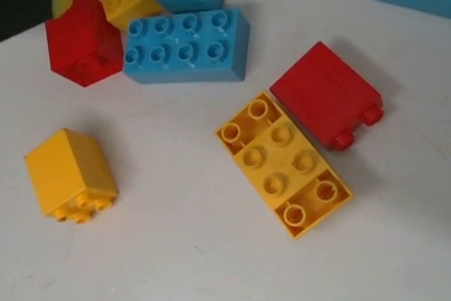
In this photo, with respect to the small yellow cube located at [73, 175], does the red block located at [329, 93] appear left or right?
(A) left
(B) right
B
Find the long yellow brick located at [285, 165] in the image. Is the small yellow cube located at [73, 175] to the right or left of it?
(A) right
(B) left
B
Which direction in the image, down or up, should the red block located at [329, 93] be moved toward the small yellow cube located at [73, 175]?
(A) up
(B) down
B
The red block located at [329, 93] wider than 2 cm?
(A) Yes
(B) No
A
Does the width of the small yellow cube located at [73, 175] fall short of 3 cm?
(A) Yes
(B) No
B
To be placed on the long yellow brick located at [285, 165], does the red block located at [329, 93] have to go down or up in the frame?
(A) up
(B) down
B
